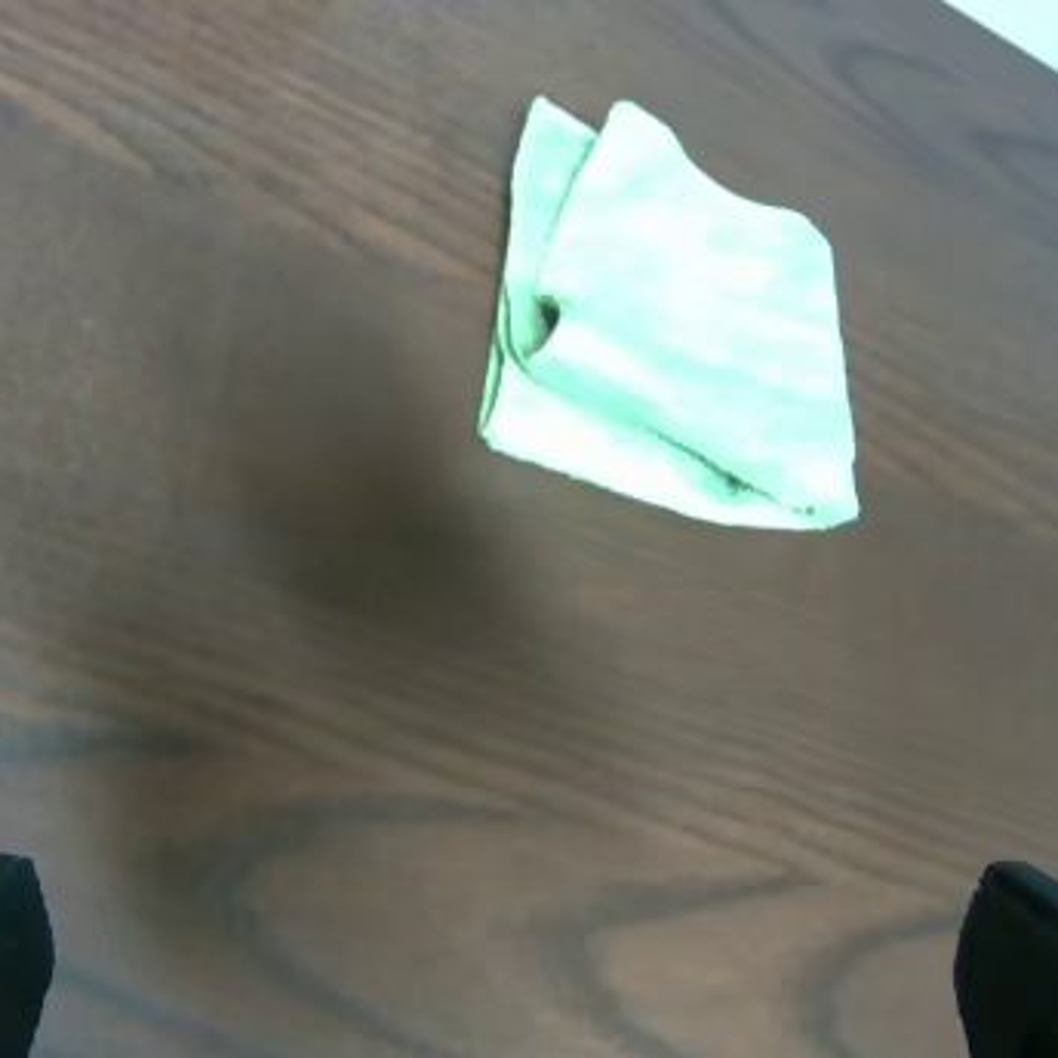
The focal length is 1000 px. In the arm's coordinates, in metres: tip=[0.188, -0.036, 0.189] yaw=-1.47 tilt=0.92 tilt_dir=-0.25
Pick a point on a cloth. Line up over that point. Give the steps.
Cloth: at (665, 379)
Where the gripper would land: (171, 934)
Gap right in the image ≈ 0.140 m
Gap up in the image ≈ 0.187 m
Image right, in the arm's axes = (cos(yaw), sin(yaw)) = (cos(-1.47), sin(-1.47)) = (0.101, -0.995)
Image up, in the arm's axes = (-sin(yaw), cos(yaw)) = (0.995, 0.101)
Move = gap right * image right + gap up * image up = 0.140 * (0.101, -0.995) + 0.187 * (0.995, 0.101) = (0.200, -0.120) m
New position = tip + move = (0.188, -0.036) + (0.200, -0.120) = (0.388, -0.156) m
Distance to move = sqrt(0.200^2 + (-0.120)^2) = 0.233 m
Lined up before moving (within 0.02 m)? 0.233 >= 0.02, so no
